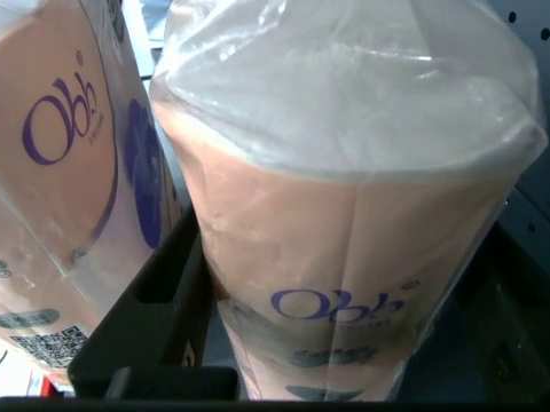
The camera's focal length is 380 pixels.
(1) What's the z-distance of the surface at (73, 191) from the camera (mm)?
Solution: 132 millimeters
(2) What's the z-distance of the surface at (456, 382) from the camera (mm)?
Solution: 200 millimeters
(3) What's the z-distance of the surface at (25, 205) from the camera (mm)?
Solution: 118 millimeters
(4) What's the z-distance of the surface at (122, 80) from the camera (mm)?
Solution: 179 millimeters
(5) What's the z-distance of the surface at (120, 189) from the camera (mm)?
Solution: 160 millimeters
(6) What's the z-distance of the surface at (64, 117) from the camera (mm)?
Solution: 123 millimeters
